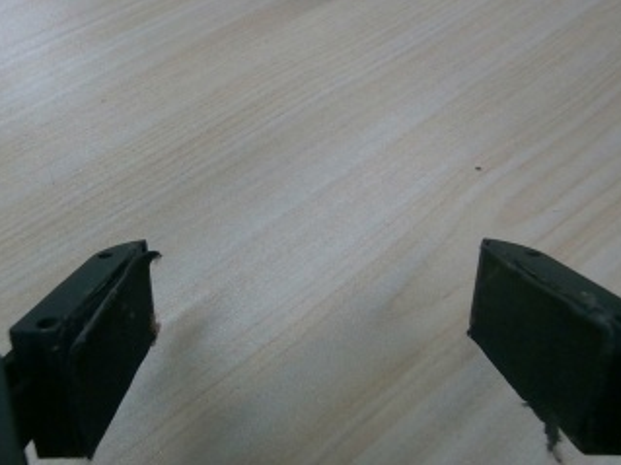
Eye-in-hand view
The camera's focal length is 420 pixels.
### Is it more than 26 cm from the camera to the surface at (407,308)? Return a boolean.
False

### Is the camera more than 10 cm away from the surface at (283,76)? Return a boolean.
True

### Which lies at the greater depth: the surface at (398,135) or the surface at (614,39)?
The surface at (614,39) is further.

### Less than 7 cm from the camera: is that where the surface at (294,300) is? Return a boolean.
False

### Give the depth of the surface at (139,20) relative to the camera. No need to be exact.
I'd say 19 cm.

